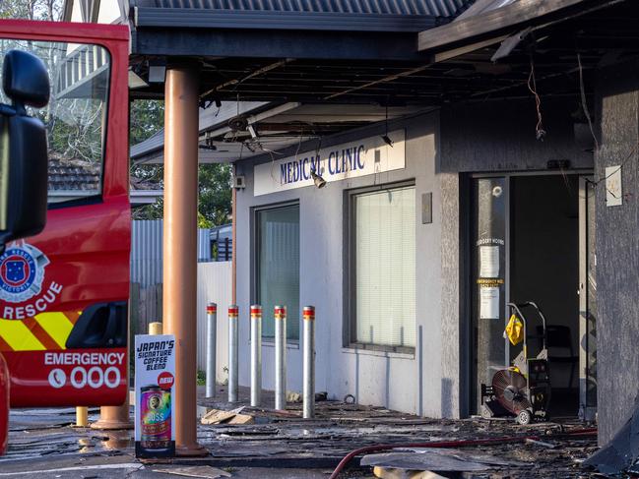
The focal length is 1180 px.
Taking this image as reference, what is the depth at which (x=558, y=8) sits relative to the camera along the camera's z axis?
8453 mm

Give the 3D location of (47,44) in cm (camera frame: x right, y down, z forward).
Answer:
(-128, -92, 556)

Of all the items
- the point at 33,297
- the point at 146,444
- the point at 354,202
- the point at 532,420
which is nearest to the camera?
the point at 33,297

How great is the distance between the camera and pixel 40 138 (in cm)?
432

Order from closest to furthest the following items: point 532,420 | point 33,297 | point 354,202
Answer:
point 33,297 < point 532,420 < point 354,202

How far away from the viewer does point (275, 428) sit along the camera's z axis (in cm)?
1271

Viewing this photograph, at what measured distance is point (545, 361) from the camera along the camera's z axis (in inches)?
501

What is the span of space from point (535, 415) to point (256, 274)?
7283mm

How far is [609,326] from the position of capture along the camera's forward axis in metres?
10.3

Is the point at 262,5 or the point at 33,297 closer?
the point at 33,297

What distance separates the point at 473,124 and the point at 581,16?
16.3 ft

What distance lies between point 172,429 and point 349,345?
5924 millimetres

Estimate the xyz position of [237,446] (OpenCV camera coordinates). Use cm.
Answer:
(-78, 197, 1128)

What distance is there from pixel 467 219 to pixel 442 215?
0.30m

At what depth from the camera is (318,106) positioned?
45.0 feet

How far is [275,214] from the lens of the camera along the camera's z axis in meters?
18.7

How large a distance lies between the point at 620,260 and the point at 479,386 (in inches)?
153

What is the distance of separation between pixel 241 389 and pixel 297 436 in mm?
6797

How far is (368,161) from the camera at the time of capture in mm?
15398

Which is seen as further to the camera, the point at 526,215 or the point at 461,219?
the point at 526,215

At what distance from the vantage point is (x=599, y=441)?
10570mm

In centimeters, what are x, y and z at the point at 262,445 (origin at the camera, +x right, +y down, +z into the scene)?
(-55, 197, 1132)

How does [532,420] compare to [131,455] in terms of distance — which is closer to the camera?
[131,455]
